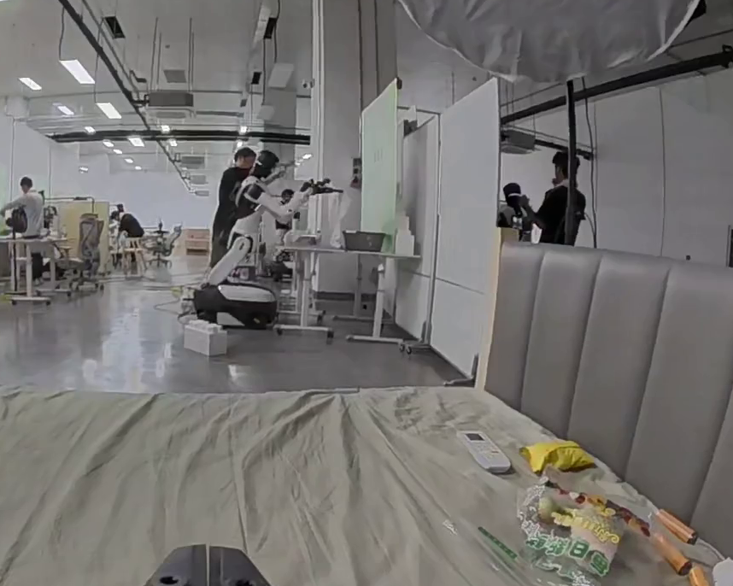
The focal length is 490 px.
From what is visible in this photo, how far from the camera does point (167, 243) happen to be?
21.713 ft

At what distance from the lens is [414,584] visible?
44.6 cm

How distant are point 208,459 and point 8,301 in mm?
5370

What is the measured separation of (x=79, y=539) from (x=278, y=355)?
9.472ft

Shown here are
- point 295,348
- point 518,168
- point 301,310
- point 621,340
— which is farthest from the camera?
point 518,168

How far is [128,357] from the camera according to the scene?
9.516 ft

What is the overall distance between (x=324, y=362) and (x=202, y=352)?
831 millimetres

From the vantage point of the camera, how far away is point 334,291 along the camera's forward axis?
18.550 feet

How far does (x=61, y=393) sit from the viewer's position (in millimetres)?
828

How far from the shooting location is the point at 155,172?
682.3 centimetres

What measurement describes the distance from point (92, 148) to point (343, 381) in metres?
6.005

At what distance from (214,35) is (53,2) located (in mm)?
2615

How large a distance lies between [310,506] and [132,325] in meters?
3.813

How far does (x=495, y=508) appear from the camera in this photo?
0.618m

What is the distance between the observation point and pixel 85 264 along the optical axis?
214.89 inches

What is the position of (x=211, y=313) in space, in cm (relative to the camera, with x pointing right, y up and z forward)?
(-128.7, -16.8, 390.5)

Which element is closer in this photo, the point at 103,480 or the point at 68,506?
the point at 68,506

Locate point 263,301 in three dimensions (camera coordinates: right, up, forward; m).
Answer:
(-0.856, -0.065, 4.005)

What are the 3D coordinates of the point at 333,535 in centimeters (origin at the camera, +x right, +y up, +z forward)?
(-2.6, -28.0, 52.1)

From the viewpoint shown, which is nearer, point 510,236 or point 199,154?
point 510,236

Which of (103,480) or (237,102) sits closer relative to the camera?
(103,480)

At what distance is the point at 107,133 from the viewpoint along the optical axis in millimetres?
6397

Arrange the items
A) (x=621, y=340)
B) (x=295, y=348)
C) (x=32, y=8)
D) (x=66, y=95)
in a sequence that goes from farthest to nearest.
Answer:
(x=66, y=95), (x=32, y=8), (x=295, y=348), (x=621, y=340)
